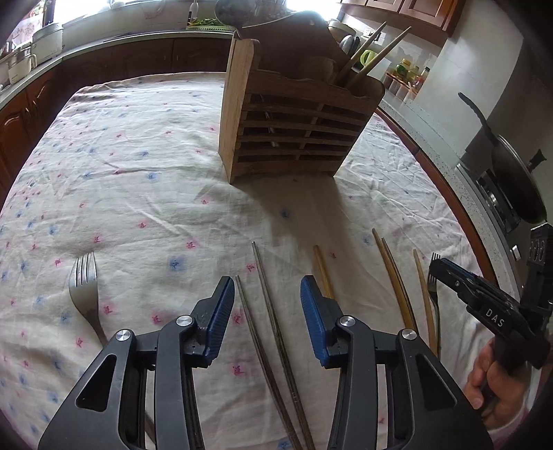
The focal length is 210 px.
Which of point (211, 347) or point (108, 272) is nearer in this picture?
point (211, 347)

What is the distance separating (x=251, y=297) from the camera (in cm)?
15.1

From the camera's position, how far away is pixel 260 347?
131 mm

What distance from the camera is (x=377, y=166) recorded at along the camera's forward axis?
318 mm

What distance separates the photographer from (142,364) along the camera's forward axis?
62mm

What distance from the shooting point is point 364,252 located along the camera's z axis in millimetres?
205

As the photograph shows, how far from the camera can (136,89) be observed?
0.965 feet

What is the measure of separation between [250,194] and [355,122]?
13.6 cm

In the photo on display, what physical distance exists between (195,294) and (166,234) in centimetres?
5.6

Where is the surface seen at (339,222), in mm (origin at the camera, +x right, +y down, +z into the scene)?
(78, -5, 218)

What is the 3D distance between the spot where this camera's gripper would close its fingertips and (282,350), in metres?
0.055

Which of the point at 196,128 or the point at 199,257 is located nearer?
the point at 199,257

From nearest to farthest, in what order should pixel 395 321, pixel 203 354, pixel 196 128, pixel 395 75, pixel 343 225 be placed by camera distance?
pixel 203 354, pixel 395 321, pixel 343 225, pixel 196 128, pixel 395 75

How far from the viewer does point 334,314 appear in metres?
0.084

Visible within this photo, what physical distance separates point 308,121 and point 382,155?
26.1 centimetres

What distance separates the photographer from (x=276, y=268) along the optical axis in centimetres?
17.0

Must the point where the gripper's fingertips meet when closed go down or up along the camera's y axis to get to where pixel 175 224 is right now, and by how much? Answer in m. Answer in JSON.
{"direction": "up", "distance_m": 0.037}

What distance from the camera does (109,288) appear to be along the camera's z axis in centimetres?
12.3

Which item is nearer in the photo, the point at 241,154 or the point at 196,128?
the point at 241,154

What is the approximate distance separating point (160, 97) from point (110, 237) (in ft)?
0.910

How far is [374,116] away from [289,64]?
1.425ft

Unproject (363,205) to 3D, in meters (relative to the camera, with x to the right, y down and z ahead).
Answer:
(0.122, -0.027, 0.247)

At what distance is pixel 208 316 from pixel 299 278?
0.333ft

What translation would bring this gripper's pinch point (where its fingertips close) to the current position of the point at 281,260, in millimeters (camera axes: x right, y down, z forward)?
(13, -7, 44)

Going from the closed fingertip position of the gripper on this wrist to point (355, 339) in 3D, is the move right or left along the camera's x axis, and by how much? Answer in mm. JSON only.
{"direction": "right", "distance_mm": 34}

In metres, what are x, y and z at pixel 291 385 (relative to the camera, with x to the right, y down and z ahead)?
(0.018, 0.112, 0.120)

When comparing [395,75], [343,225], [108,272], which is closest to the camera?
[108,272]
